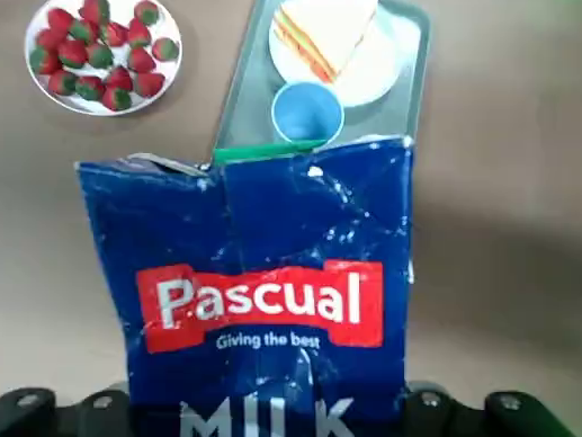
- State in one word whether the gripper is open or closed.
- Open
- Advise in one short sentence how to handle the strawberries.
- Pick them up gently, as they are soft and bruise easily.
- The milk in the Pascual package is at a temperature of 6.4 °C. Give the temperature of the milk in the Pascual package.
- 6.4 °C
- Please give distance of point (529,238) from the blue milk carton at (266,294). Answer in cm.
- 60.2 centimetres
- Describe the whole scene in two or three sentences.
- A blue Pascual milk package is close to the camera, between the dark gripper fingers at the bottom of the view. Behind it, a plate of strawberries sits at the upper left, and a grey-green tray holds a blue cup and a white plate with a sandwich. Everything is set against a plain brownish surface.
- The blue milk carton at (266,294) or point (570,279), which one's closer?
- the blue milk carton at (266,294)
